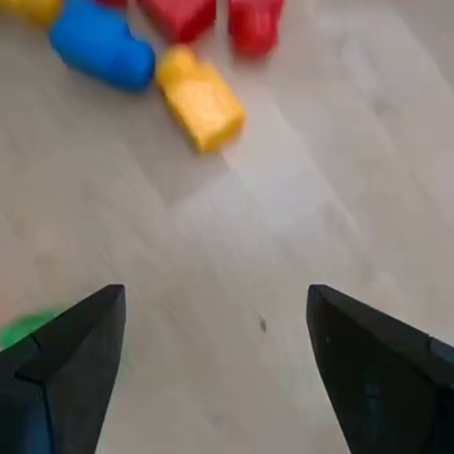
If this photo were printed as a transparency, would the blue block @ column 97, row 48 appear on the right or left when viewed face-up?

left

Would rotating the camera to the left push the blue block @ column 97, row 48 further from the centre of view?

no

